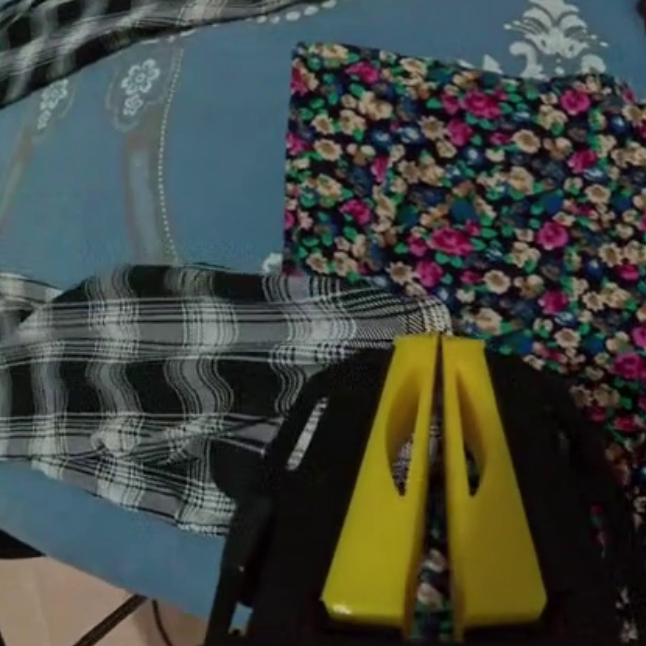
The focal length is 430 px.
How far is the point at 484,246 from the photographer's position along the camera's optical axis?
0.282 m

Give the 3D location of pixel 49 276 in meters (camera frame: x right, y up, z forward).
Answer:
(-0.296, 0.052, 0.431)

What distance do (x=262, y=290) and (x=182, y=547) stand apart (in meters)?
0.243

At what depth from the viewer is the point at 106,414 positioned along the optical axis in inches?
14.54

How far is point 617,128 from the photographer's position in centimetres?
23.0

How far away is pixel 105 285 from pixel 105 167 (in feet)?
0.430

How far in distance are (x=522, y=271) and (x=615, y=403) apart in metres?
0.115

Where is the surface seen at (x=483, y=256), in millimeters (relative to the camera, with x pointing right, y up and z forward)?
(108, 48, 282)

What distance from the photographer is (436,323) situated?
0.974ft

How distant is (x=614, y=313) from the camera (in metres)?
0.247

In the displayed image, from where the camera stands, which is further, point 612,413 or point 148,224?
point 148,224

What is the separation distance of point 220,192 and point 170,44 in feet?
0.700

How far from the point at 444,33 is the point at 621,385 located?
1.133 feet

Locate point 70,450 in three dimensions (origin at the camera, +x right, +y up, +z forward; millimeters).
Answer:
(-249, -115, 383)

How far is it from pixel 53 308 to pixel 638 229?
51.2 cm

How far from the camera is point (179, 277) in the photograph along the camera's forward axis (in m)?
0.371

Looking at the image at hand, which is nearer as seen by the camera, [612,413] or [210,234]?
[612,413]

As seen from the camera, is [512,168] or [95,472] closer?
[512,168]

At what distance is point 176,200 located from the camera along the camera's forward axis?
395mm

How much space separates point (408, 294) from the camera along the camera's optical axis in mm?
304

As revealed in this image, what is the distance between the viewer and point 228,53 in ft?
1.324
